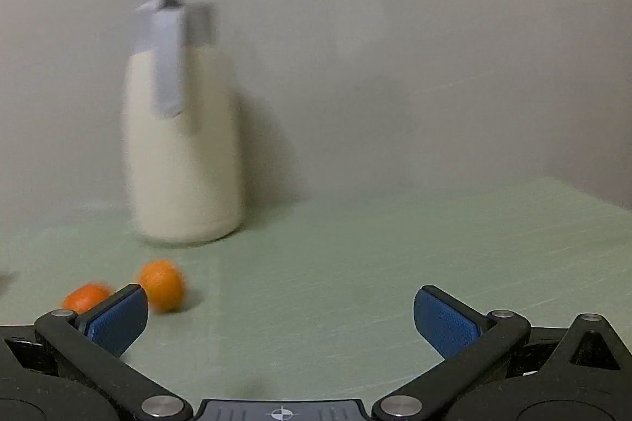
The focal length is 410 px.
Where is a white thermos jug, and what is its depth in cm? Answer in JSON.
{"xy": [178, 110], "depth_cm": 34.2}
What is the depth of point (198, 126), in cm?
39.1
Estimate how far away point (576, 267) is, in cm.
29.2
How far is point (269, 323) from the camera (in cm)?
26.8
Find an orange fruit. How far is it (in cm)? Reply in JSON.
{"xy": [163, 282], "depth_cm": 27.4}
